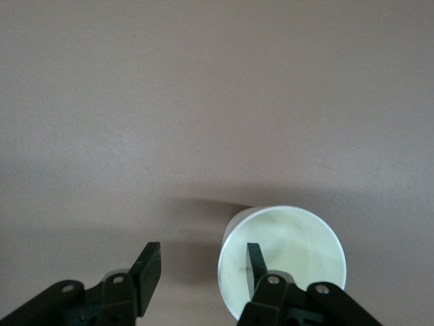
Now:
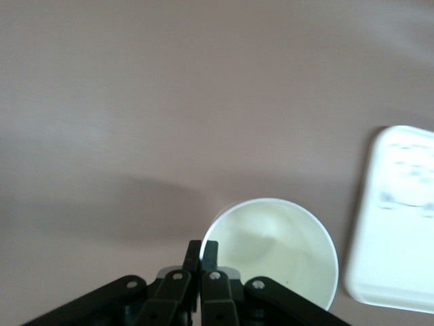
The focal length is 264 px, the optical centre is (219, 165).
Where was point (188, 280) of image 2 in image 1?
on the gripper
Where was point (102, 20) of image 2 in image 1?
[269, 14]
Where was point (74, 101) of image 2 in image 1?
[243, 105]
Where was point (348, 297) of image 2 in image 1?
out of view
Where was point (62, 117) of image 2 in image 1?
[232, 124]
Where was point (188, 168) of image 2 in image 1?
[372, 175]
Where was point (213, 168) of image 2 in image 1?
[400, 175]
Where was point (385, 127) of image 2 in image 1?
out of view
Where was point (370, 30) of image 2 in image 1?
out of view
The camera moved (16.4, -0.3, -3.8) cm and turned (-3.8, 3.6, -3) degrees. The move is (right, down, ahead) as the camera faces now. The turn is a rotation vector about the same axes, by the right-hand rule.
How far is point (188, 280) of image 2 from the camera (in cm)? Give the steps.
Match in image 1: it moves with the camera, so can't triangulate
Estimated depth ≈ 11.6 cm
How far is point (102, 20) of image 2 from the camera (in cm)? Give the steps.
Match in image 1: (269, 14)
Lens distortion: small
Corrected for the turn = (269, 14) rotated by (3.8, -3.6, 3) degrees = (262, -6)
Shift in x = 262 - 102 = 160 px
Pixels from centre = 262 - 219 = 43 px
Depth = (focal length · move right - pixels from centre · move ahead) / shift = (264 · 16.4 - 43 · (-3.8)) / 160 = (4329.6 - (-163.4)) / 160 = 4493 / 160 = 28.1 cm
